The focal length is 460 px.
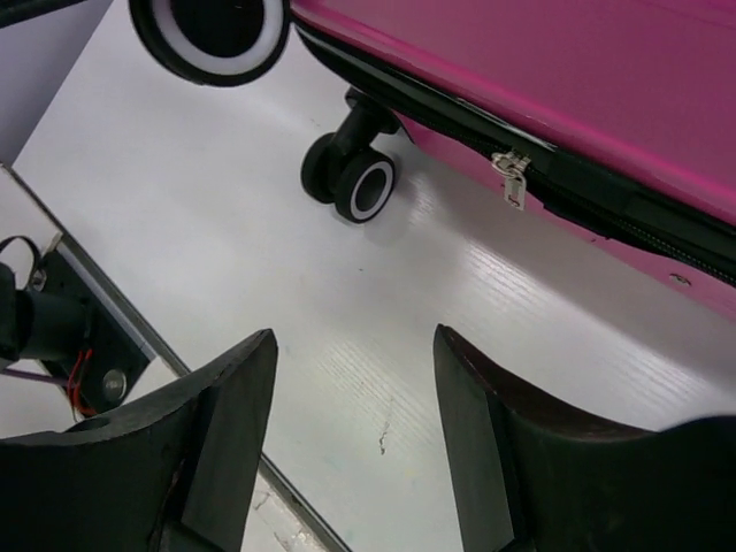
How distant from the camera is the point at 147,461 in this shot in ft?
0.215

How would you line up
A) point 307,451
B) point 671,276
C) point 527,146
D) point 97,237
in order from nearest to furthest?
point 527,146 → point 671,276 → point 307,451 → point 97,237

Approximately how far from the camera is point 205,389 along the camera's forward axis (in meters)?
0.094

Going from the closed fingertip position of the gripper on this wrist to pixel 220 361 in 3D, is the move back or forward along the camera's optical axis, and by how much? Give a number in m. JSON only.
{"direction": "back", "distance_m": 0.034}

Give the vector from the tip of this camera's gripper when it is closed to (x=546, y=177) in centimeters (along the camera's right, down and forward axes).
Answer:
(7.0, -5.6, 1.6)

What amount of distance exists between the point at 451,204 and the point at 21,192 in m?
0.509

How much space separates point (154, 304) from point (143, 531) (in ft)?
1.278

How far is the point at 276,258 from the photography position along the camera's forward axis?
38.0cm

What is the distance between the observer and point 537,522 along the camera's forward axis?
63 millimetres

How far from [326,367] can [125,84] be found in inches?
15.72

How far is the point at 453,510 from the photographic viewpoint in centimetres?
29.0

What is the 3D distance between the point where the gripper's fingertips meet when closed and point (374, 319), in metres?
0.189

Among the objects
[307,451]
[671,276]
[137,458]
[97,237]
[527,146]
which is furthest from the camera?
[97,237]

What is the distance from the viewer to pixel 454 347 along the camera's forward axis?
0.124 m

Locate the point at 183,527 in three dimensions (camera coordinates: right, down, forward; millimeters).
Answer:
(-32, 43, 77)

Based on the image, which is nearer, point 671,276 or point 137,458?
point 137,458

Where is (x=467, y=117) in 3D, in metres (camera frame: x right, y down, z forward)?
(0.037, -0.061, 0.174)

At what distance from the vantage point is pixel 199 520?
84 millimetres

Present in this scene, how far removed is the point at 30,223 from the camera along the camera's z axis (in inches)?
20.00

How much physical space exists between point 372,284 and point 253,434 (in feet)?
0.747

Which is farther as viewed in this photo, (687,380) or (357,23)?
(687,380)

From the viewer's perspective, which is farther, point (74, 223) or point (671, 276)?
point (74, 223)

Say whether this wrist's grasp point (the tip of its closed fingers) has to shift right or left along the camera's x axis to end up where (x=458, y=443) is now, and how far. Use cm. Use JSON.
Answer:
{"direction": "right", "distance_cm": 2.7}

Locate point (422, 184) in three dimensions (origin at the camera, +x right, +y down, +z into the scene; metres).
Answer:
(0.040, -0.071, 0.346)

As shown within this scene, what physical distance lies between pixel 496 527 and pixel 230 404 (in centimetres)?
6.0

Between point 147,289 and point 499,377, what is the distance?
40.2 cm

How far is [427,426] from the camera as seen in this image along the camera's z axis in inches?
12.12
